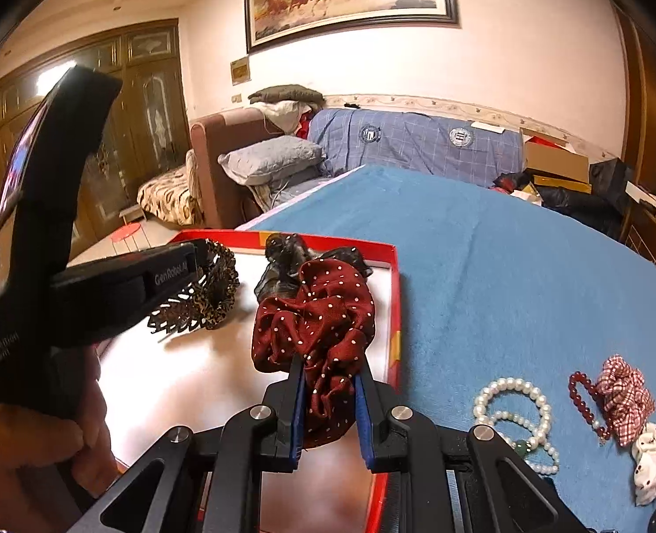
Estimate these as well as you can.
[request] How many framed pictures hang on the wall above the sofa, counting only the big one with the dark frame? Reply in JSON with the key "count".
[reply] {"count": 1}
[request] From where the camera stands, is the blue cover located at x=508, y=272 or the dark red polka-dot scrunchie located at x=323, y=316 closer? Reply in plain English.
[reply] The nearer one is the dark red polka-dot scrunchie.
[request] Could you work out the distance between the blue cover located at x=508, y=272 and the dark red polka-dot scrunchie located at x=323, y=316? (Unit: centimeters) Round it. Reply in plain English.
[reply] Looks like 27 centimetres.
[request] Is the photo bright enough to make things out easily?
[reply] Yes, bright and clear
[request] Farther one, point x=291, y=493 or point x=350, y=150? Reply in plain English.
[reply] Point x=350, y=150 is further away.
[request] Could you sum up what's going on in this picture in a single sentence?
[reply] A hand-held gripper holds a dark red polka-dot scrunchie above a red-rimmed white tray on a blue-covered surface, with hair accessories and beads nearby and a furnished room behind.
